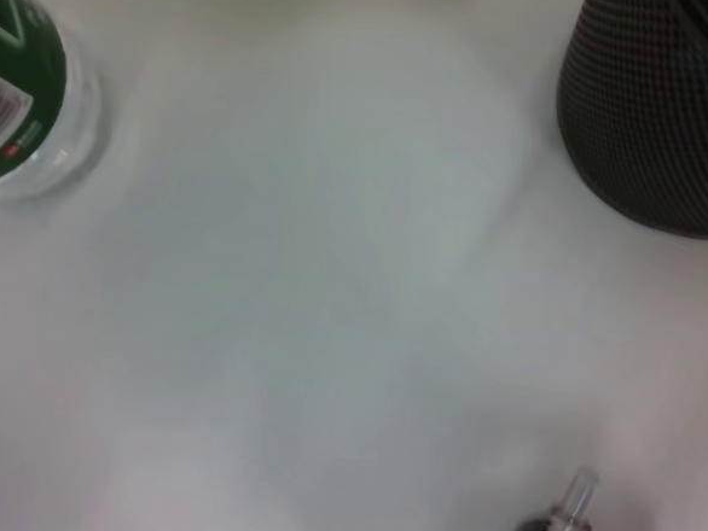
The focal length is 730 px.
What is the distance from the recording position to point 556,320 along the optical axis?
0.658ft

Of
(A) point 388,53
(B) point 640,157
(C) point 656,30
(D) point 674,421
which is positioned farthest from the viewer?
(A) point 388,53

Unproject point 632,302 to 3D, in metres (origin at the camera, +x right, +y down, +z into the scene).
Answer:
(0.075, 0.010, 0.198)

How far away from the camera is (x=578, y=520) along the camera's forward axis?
7.59 inches

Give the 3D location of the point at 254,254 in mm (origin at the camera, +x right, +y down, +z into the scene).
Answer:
(-29, -3, 215)

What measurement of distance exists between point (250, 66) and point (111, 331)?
90 millimetres

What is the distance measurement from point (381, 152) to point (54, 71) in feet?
0.295

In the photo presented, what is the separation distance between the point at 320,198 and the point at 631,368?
9.8cm

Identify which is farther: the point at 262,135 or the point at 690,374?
the point at 262,135

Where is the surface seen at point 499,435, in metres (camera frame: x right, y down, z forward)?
(0.039, 0.046, 0.199)

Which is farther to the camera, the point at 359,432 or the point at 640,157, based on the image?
the point at 359,432

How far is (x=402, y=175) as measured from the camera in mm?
212

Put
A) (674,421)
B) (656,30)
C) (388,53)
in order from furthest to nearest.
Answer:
(388,53), (674,421), (656,30)

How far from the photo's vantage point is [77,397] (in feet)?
0.711

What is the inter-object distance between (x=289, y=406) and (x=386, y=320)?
37 millimetres

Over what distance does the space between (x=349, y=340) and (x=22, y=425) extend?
100 mm

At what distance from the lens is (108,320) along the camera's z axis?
21.8cm

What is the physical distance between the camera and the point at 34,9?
190 mm

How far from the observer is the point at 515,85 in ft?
0.690

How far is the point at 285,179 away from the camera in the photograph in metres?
0.216

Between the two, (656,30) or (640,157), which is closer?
(656,30)

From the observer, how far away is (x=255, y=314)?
0.697 ft
